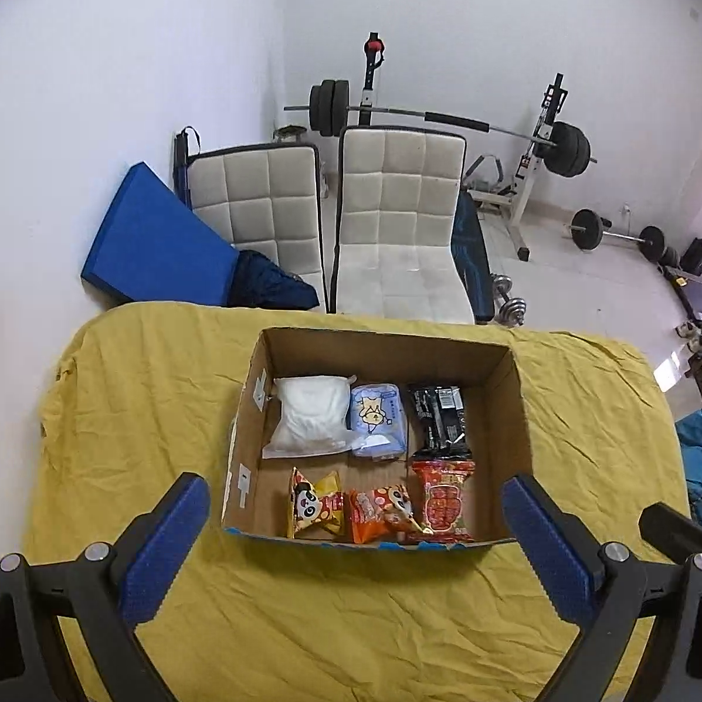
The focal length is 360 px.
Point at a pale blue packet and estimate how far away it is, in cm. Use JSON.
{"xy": [376, 411], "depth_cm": 48.9}
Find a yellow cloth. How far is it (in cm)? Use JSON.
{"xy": [327, 639], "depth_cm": 34.6}
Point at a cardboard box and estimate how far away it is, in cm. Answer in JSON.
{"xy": [255, 504], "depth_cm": 43.6}
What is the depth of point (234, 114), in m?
1.09
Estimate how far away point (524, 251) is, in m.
1.87
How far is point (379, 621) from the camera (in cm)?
36.3
